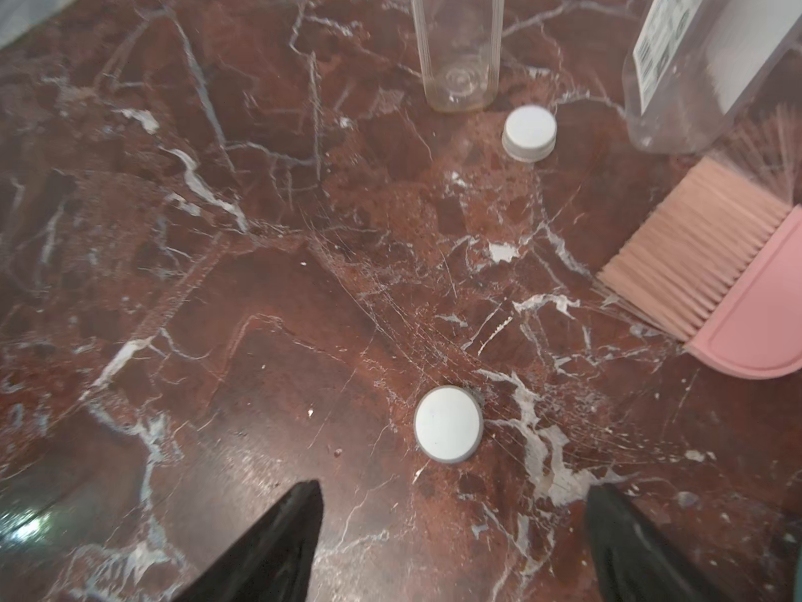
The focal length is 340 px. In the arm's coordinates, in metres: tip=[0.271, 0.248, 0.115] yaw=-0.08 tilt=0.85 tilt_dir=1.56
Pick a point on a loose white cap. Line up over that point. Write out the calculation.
Loose white cap: pixel (448, 424)
Going straight down, the gripper lands at: (468, 474)
Offset right in the picture: about -0.010 m
Offset up in the picture: about 0.024 m
Picture right, in the arm's axes = (cos(yaw), sin(yaw)) = (cos(-0.08), sin(-0.08)) = (0.997, -0.080)
Picture up, in the arm's axes = (-sin(yaw), cos(yaw)) = (0.080, 0.997)
Move = offset right * picture right + offset up * picture up = -0.010 * (0.997, -0.080) + 0.024 * (0.080, 0.997) = (-0.008, 0.025) m
Target = tip + move = (0.271, 0.248) + (-0.008, 0.025) = (0.263, 0.273) m
Length of the move = sqrt((-0.008)^2 + 0.025^2) = 0.026 m
Lined up already (within 0.02 m)? 0.026 >= 0.02, so no
